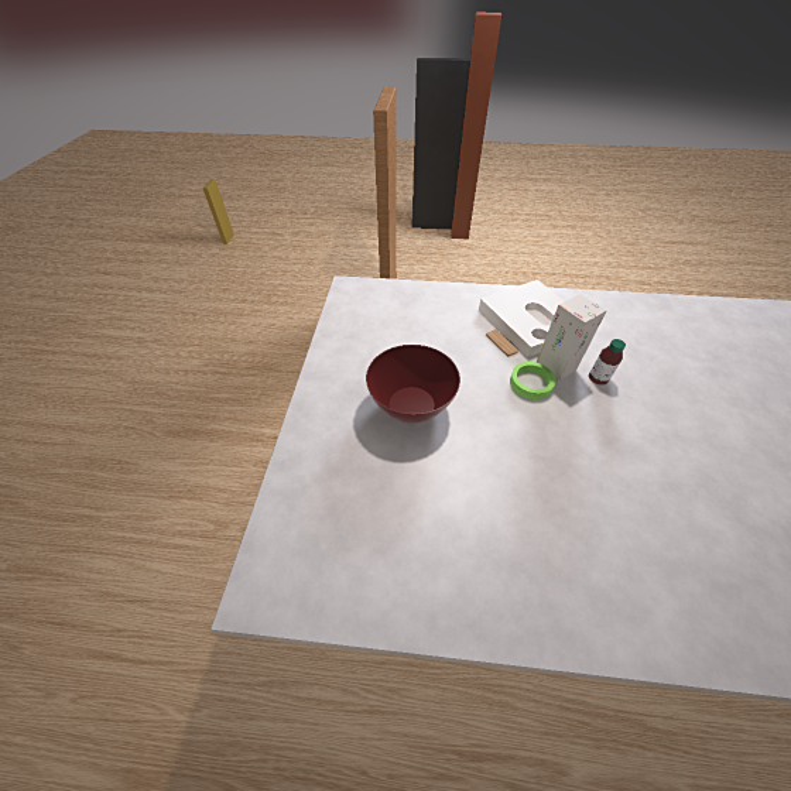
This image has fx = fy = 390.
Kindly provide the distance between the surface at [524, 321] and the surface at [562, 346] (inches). about 6.8 in
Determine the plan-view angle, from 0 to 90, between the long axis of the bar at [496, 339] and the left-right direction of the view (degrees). about 62°
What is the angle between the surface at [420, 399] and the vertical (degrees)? about 89°
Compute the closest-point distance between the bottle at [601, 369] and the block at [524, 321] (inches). about 4.2 in
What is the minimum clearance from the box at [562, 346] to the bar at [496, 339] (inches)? about 2.1 in
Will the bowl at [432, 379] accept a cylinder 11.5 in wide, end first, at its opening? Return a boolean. false
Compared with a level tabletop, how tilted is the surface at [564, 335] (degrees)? about 90°
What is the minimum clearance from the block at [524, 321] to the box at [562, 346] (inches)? about 0.7 in
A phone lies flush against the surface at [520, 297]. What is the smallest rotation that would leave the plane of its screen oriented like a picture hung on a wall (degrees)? about 89°
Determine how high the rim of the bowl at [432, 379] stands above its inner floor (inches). about 3.6 in
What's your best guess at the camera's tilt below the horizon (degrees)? about 50°
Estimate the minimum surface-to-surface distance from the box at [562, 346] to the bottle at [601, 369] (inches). about 1.1 in
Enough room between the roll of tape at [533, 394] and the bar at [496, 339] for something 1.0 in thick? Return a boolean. true
